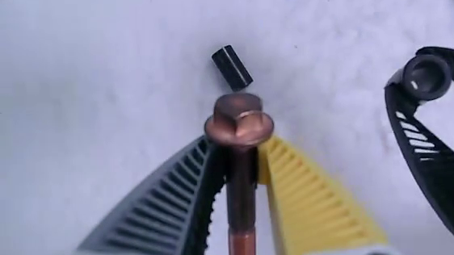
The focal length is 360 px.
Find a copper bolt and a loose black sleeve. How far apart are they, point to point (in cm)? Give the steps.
Copper bolt: at (240, 166), depth ≈ 11.3 cm
Loose black sleeve: at (233, 68), depth ≈ 27.3 cm
Gap across the image ≈ 3.9 cm
Depth gap = 27.3 - 11.3 = 16.0 cm
Total distance = √(gap across the image² + depth gap²) = √(3.9² + 16.0²) = 16.5 cm
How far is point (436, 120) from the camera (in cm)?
29.1
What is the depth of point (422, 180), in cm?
13.9
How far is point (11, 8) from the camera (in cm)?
28.6
